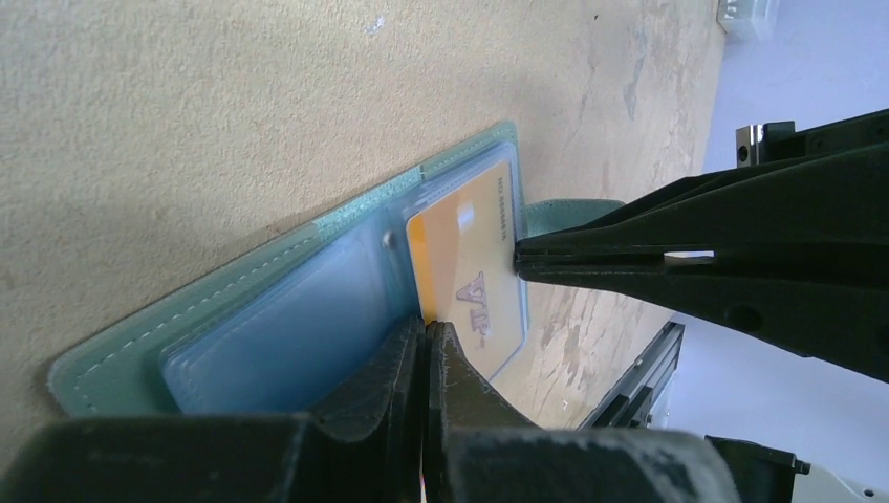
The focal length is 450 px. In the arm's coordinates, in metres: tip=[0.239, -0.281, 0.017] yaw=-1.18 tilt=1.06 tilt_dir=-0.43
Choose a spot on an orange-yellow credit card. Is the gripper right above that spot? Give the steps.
Orange-yellow credit card: pixel (461, 233)
Going straight down, the gripper lands at: (403, 321)
Offset right in the picture ≈ 0.018 m
Offset up in the picture ≈ 0.029 m
Picture right, in the arm's axes = (cos(yaw), sin(yaw)) = (cos(-1.18), sin(-1.18)) = (0.381, -0.925)
Picture up, in the arm's axes = (-sin(yaw), cos(yaw)) = (0.925, 0.381)
Move = offset right × picture right + offset up × picture up = 0.018 × (0.381, -0.925) + 0.029 × (0.925, 0.381) = (0.034, -0.006) m
Goal = tip + move = (0.239, -0.281) + (0.034, -0.006) = (0.273, -0.287) m
Length of the move = √(0.034² + (-0.006)²) = 0.035 m
Lined up (within 0.02 m)? 0.035 ≥ 0.02, so no
